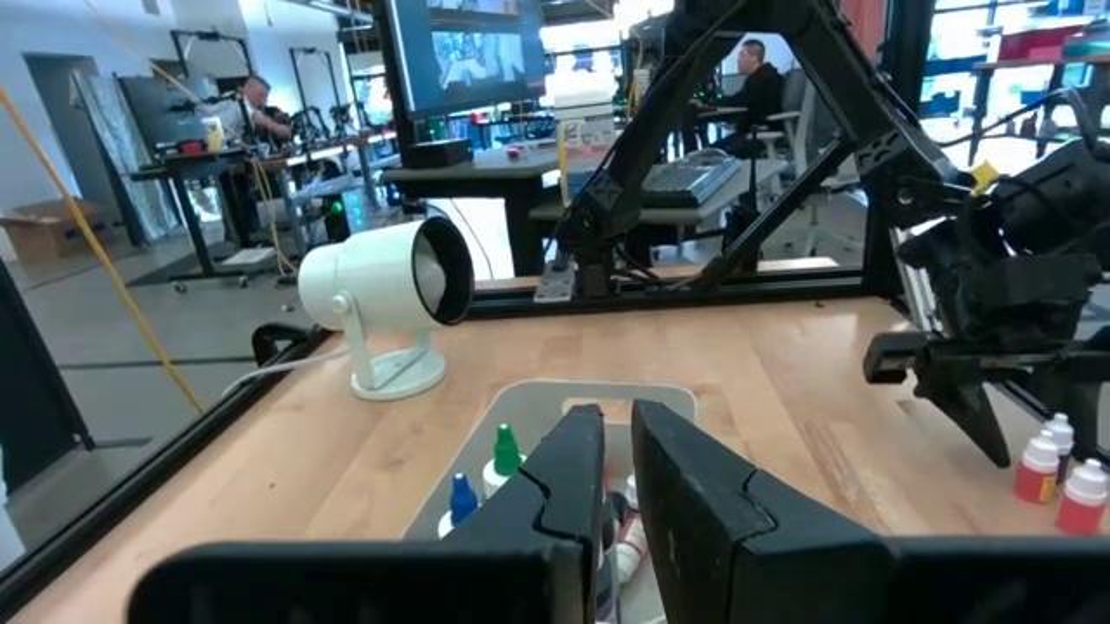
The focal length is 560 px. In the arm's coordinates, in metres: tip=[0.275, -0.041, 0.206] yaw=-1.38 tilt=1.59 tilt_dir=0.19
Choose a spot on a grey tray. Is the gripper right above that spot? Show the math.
Grey tray: at (529, 406)
Going straight down, the gripper lands: below the picture
Error right in the picture: about -0.042 m
Error up in the picture: about 0.275 m
Picture right, in the arm's axes = (cos(yaw), sin(yaw)) = (cos(-1.38), sin(-1.38)) = (0.190, -0.982)
Picture up, in the arm's axes = (-sin(yaw), cos(yaw)) = (0.982, 0.190)
Move = error right * picture right + error up * picture up = -0.042 * (0.190, -0.982) + 0.275 * (0.982, 0.190) = (0.262, 0.093) m
Goal = tip + move = (0.275, -0.041) + (0.262, 0.093) = (0.537, 0.052) m
Length of the move = sqrt(0.262^2 + 0.093^2) = 0.278 m
Lined up (within 0.02 m)? 0.278 >= 0.02, so no
